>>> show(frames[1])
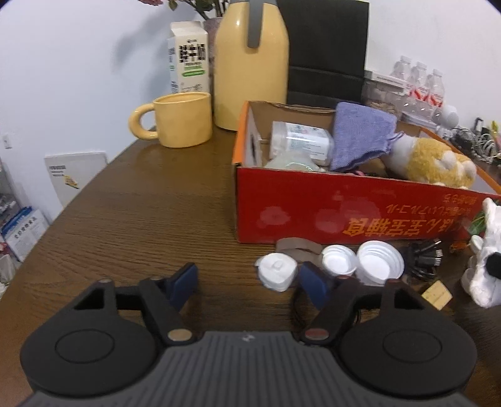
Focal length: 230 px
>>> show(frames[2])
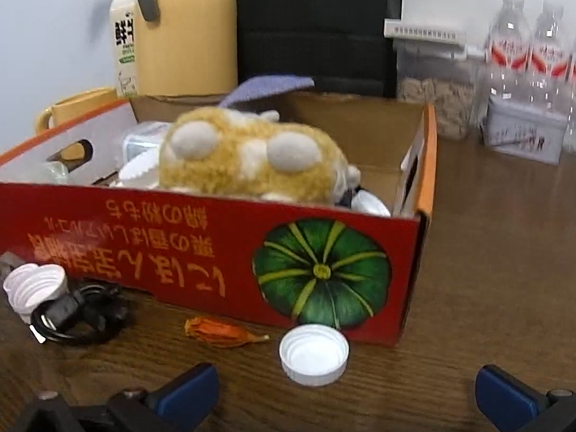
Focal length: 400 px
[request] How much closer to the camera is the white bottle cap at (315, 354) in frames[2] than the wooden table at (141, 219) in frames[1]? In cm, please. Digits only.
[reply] 4.7
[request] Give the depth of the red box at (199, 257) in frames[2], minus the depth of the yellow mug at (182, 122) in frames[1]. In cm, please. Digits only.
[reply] -15.9
